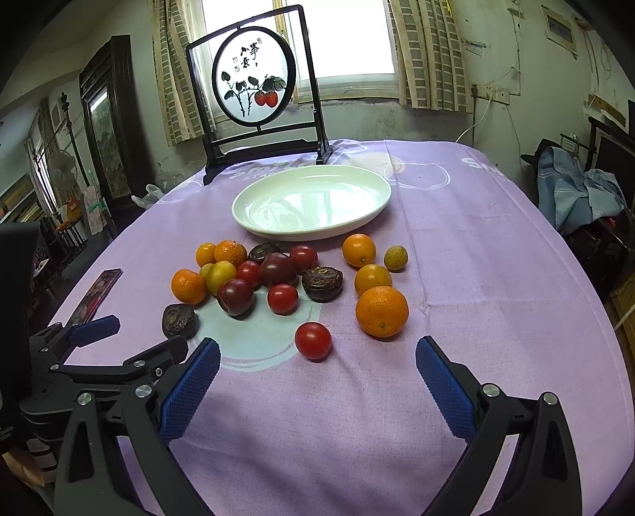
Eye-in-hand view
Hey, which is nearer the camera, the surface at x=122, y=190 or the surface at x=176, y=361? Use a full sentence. The surface at x=122, y=190 and the surface at x=176, y=361 differ in depth, and the closer of them is the surface at x=176, y=361.
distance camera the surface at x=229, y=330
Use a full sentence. Measured from the camera, the surface at x=229, y=330 is 23.2 cm away.
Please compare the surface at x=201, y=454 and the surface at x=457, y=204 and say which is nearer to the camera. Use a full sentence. Checking the surface at x=201, y=454 against the surface at x=457, y=204, the one with less depth is the surface at x=201, y=454.
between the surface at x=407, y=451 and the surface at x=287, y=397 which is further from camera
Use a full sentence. Between the surface at x=407, y=451 and the surface at x=287, y=397, the more distant from the lens is the surface at x=287, y=397.
